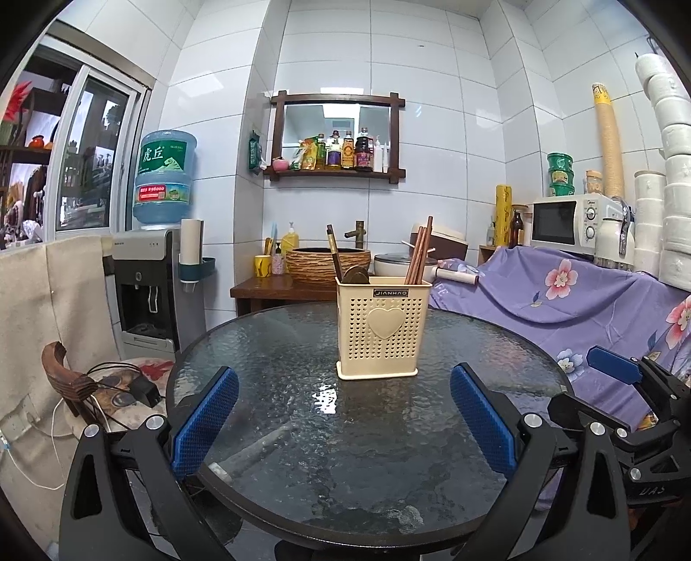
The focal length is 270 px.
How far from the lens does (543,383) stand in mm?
357

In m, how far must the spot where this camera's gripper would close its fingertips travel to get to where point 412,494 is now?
0.182

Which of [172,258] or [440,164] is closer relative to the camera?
[172,258]

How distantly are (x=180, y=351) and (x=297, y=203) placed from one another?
3.209 feet

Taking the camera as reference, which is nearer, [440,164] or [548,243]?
[548,243]

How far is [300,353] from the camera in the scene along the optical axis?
0.502m

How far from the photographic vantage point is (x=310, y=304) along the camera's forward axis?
33.51 inches

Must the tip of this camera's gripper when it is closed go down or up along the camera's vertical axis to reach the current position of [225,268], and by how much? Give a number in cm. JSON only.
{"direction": "up", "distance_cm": 13.2}

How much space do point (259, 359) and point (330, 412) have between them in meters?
0.198

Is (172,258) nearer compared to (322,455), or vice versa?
(322,455)

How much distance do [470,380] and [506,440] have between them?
35 millimetres

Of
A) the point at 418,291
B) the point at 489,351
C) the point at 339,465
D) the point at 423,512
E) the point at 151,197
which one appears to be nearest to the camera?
the point at 423,512

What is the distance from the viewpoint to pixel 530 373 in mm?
399

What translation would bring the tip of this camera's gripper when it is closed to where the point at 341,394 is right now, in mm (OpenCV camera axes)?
(-6, 119, 240)

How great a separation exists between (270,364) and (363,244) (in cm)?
111.3

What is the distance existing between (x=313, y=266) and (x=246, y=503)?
936 millimetres

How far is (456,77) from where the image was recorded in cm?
121.6

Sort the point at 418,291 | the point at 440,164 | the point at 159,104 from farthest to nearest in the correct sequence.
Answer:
the point at 440,164
the point at 159,104
the point at 418,291

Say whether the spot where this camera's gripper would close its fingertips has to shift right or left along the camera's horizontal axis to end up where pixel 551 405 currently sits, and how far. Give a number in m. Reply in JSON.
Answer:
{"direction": "right", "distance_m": 0.111}

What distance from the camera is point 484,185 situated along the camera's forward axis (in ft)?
4.549

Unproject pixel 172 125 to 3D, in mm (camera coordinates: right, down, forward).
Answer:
(-865, -825, 918)

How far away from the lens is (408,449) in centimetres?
25.6

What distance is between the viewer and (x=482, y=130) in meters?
1.304

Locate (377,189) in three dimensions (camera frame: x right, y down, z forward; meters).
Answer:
(0.178, -0.563, 1.401)

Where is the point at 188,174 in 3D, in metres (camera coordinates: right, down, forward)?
(-0.647, -0.480, 0.882)

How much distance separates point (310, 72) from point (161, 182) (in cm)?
115.5

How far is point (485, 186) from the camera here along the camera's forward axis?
138.9cm
